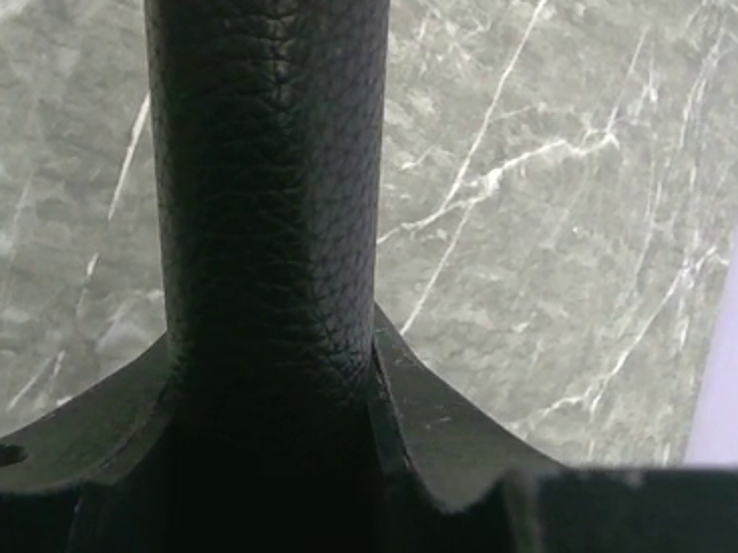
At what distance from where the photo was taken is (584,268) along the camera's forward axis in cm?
57.2

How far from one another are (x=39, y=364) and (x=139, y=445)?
0.812 ft

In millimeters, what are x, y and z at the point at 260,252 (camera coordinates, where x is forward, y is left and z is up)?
(89, 12, 3)

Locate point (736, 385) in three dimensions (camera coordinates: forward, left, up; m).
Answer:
(0.749, -0.337, -0.099)

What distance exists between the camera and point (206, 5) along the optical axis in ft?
0.260

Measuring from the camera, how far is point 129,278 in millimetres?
324

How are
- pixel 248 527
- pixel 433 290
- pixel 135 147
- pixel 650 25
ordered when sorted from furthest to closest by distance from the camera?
1. pixel 650 25
2. pixel 433 290
3. pixel 135 147
4. pixel 248 527

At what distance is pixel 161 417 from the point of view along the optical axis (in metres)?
0.089

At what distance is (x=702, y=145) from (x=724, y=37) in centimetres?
9.9

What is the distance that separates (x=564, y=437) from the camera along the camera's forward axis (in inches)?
22.87

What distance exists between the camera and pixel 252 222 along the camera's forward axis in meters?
0.088

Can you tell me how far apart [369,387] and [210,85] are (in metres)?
0.043

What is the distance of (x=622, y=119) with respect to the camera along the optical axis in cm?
58.2

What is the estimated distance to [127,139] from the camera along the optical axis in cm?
31.4

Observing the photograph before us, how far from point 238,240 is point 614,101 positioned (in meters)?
0.534

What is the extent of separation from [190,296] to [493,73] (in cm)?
41.0

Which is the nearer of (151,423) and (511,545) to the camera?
(511,545)

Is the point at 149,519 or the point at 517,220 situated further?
the point at 517,220

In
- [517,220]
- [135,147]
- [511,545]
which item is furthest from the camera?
[517,220]

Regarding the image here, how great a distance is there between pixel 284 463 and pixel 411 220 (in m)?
0.346

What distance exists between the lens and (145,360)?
4.22 inches

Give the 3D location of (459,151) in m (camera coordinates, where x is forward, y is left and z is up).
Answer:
(0.459, -0.052, 0.073)

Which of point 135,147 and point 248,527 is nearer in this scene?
point 248,527
